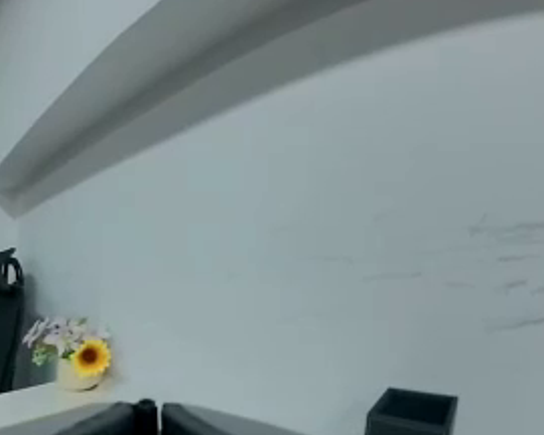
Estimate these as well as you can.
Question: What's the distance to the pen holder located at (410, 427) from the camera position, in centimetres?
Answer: approximately 27.7 centimetres

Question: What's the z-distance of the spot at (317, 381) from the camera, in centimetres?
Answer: approximately 44.1 centimetres

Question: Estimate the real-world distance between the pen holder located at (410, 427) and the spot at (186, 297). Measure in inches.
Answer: approximately 16.9 inches

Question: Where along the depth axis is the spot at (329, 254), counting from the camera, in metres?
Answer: approximately 0.460 metres

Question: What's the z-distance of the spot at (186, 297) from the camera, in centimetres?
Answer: approximately 56.5 centimetres

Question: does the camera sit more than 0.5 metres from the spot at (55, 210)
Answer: yes

